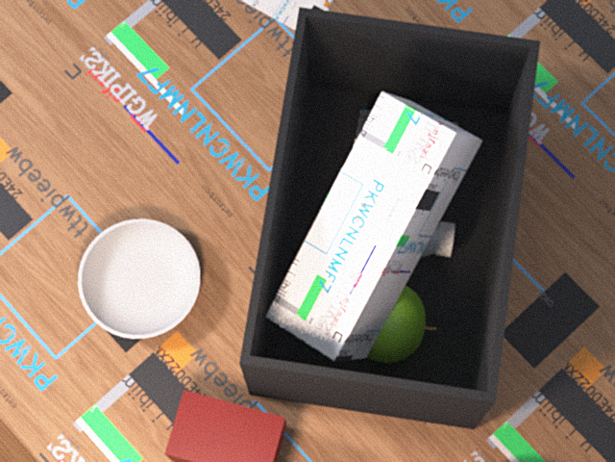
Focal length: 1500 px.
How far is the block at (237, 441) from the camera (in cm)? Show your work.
Actual size ~ 9.2 cm
Endpoints: (173, 424), (279, 453)
Size in pixels = sqrt((279 - 173)**2 + (453 - 424)**2) = 110 px
Distance = focal length * actual size / size in pixels = 1500 * 9.2 / 110 = 125.5 cm
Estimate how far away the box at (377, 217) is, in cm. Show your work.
Actual size ~ 21.2 cm
Endpoints: (309, 345), (433, 113)
Size in pixels = sqrt((433 - 309)**2 + (345 - 113)**2) = 263 px
Distance = focal length * actual size / size in pixels = 1500 * 21.2 / 263 = 120.9 cm
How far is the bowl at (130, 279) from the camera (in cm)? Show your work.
Actual size ~ 10.8 cm
Endpoints: (78, 279), (199, 279)
Size in pixels = 199 - 78 = 121 px
Distance = focal length * actual size / size in pixels = 1500 * 10.8 / 121 = 133.9 cm
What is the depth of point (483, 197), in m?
1.368
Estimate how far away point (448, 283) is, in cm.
134.8
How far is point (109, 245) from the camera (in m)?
1.351
